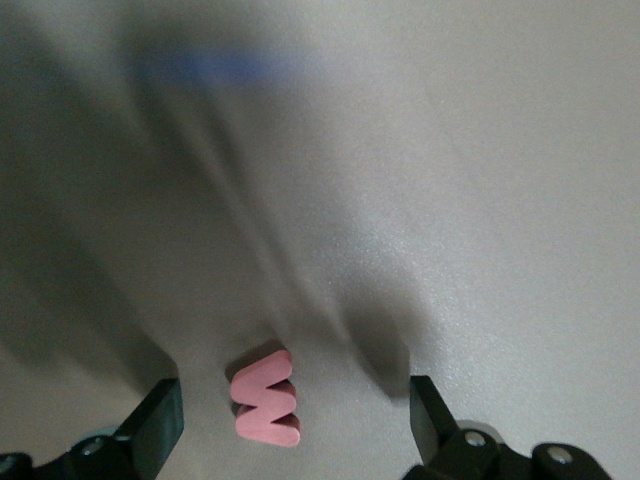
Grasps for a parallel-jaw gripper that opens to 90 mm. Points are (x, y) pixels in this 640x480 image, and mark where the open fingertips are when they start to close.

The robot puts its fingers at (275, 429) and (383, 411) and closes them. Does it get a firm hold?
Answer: No

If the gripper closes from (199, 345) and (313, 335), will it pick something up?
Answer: No

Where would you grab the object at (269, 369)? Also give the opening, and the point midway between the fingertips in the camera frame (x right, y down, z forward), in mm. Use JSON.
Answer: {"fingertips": [[204, 404], [323, 390]], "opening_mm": 47, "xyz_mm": [-23, 61, 152]}

